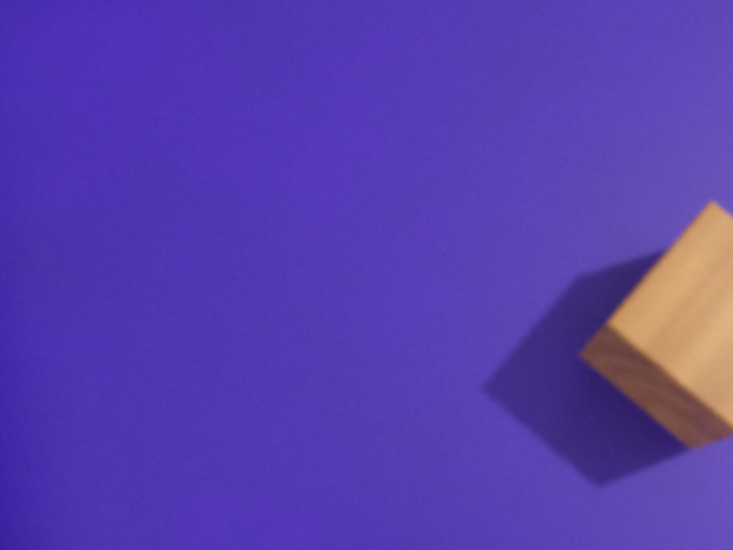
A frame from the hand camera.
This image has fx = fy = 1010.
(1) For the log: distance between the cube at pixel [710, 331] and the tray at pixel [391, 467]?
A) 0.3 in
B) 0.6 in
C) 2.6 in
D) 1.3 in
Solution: C
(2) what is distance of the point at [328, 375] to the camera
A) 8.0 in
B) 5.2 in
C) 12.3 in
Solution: A
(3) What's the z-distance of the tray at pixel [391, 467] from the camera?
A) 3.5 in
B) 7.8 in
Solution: B
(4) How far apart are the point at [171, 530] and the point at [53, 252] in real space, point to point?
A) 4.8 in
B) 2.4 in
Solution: B
